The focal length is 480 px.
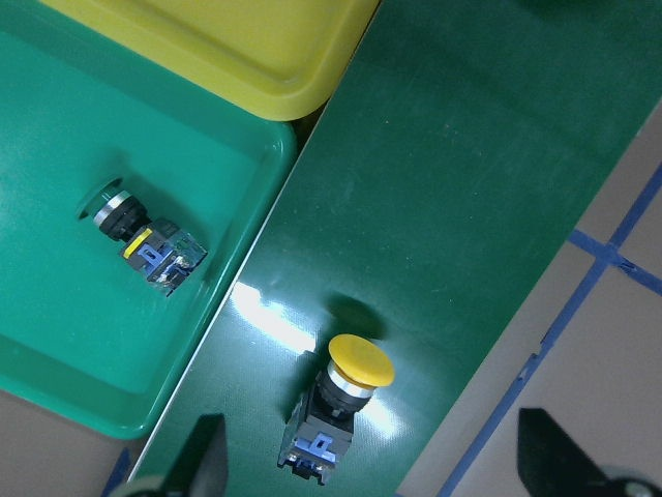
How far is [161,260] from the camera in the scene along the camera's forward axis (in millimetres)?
300

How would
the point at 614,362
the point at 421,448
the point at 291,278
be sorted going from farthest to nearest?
the point at 614,362, the point at 421,448, the point at 291,278

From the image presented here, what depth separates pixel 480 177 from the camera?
10.10 inches

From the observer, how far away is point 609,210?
1.107ft

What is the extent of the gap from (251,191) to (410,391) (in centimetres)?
16.1

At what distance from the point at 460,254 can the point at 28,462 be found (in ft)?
1.186

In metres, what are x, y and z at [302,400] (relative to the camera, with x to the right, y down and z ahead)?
(-0.017, 0.085, 0.270)

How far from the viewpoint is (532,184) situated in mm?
258

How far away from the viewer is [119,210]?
0.297 metres

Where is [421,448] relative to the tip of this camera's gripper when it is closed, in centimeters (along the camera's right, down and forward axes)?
(4.2, 6.4, 13.2)

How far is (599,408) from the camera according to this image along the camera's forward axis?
0.375m

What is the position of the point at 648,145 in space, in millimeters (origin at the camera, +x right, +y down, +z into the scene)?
(215, -71, 328)

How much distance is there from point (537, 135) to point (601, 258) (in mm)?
143

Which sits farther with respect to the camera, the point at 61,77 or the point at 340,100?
the point at 61,77

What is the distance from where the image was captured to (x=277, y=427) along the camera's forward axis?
28.6cm

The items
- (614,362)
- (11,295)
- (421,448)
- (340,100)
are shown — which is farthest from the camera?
(614,362)

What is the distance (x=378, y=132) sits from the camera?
0.820 ft

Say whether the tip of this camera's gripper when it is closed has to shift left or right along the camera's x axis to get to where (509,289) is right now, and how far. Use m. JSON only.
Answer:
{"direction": "right", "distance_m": 0.087}

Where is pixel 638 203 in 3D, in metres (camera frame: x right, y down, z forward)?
(0.215, -0.032, 0.337)

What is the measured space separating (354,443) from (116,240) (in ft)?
0.639

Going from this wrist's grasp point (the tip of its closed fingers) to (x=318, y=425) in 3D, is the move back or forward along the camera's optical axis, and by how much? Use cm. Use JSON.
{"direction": "forward", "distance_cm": 9.3}

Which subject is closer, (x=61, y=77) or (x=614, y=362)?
(x=61, y=77)

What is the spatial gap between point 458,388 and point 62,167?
289mm

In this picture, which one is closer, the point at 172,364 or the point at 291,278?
the point at 291,278

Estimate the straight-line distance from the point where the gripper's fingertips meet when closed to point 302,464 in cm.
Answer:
11.9

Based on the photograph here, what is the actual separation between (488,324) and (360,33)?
0.597ft

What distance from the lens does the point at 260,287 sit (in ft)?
0.879
